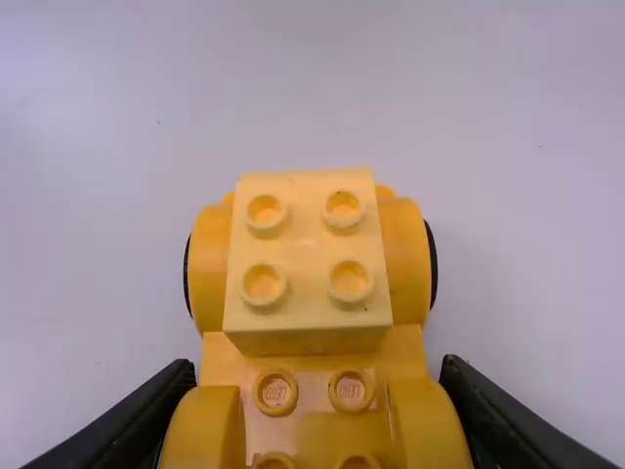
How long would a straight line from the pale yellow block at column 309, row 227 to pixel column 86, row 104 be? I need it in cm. 13.9 cm
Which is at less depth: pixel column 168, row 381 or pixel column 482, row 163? pixel column 168, row 381
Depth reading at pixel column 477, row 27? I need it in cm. 17.1 cm
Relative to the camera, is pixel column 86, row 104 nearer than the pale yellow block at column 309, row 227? no
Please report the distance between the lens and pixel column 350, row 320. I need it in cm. 6.9 cm
